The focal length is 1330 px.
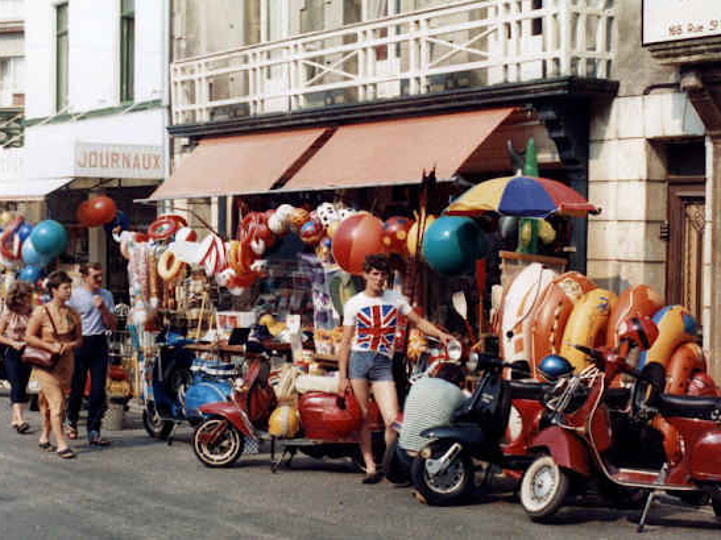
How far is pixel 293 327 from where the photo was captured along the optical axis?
14.7m

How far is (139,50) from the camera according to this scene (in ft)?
74.1

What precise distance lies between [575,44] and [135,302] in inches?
259

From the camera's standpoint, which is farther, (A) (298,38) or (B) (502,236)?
(A) (298,38)

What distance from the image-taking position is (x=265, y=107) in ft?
62.4

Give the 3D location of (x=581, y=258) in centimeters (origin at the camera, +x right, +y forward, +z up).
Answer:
(238, 1426, 12)

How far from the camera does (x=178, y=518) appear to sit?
29.6 feet

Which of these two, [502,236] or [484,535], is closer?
[484,535]

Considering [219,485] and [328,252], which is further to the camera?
[328,252]

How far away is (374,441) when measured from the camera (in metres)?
10.9

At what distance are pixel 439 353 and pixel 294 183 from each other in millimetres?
4407

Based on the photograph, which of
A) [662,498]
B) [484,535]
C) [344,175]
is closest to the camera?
[484,535]

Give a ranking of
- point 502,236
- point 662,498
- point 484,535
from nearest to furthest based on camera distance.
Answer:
point 484,535 < point 662,498 < point 502,236

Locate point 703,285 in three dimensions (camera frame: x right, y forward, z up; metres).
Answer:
(3.56, 13.73, -0.16)

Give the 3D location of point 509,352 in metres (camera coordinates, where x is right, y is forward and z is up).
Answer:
(1.35, 12.01, -0.75)

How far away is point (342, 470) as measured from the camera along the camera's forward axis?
11.3 meters

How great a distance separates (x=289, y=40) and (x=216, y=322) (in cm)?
419

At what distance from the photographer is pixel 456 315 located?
15169mm

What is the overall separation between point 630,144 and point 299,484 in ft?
18.9

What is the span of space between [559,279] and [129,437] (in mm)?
4621

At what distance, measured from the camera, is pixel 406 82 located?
653 inches

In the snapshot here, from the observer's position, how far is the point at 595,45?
560 inches

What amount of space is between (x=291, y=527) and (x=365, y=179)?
731 centimetres
